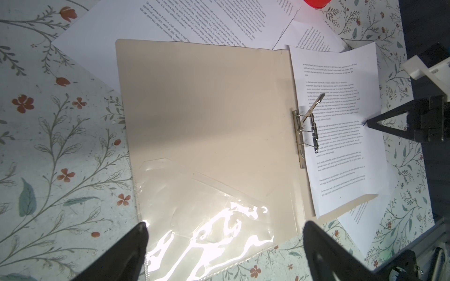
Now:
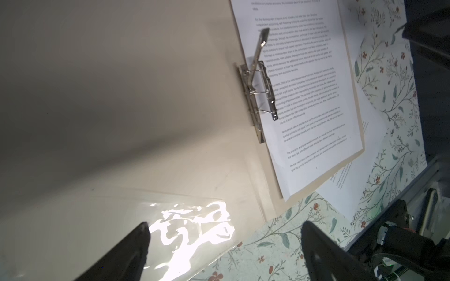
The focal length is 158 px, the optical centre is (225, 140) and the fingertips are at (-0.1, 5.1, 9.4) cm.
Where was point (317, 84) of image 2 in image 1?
[343, 132]
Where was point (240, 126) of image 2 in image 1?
[288, 152]
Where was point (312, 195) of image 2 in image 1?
[334, 222]
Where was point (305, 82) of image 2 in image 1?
[335, 129]
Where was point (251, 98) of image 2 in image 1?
[299, 134]
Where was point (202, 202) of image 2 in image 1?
[256, 204]
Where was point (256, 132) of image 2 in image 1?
[299, 159]
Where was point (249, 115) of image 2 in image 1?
[296, 145]
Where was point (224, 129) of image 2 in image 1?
[278, 152]
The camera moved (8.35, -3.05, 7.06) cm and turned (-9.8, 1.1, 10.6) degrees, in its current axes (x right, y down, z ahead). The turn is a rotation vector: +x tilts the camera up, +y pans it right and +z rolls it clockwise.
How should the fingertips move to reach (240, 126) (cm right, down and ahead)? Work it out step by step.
Match in image 1: (288, 152)
Lens distortion: small
Without the rotation = (288, 152) rotated by (9.8, -1.1, -10.6) degrees = (284, 114)
Parallax in x = 284 - 240 = 44 px
Pixels from centre = 284 - 225 = 59 px
Depth = (focal length * move right - pixels from centre * move ahead) / parallax = (158 * 8.35 - 59 * 7.06) / 44 = (1319.3 - 416.54) / 44 = 902.76 / 44 = 20.5 cm
Right of the camera = (x - centre x) * depth / focal length = (240 - 225) * 20.5 / 158 = 1.9 cm
Down from the camera = (y - centre y) * depth / focal length = (126 - 140) * 20.5 / 158 = -1.8 cm
From the fingertips = (right, down, depth) - fingertips = (1.9, -1.8, 20.5) - (-0.1, 5.1, 9.4) = (2.0, -6.9, 11.1) cm
Between the fingers? no
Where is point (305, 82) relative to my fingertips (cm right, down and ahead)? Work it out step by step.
Match in image 1: (335, 129)
Lens distortion: small
Without the rotation = (335, 129) rotated by (9.8, -1.1, -10.6) degrees = (328, 81)
Parallax in x = 328 - 305 = 23 px
Pixels from centre = 328 - 225 = 103 px
Depth = (focal length * move right - pixels from centre * move ahead) / parallax = (158 * 8.35 - 103 * 7.06) / 23 = (1319.3 - 727.18) / 23 = 592.12 / 23 = 25.7 cm
Right of the camera: about 13.0 cm
Down from the camera: about -8.9 cm
From the fingertips = (right, down, depth) - fingertips = (13.0, -8.9, 25.7) - (-0.1, 5.1, 9.4) = (13.1, -14.0, 16.3) cm
Between the fingers? no
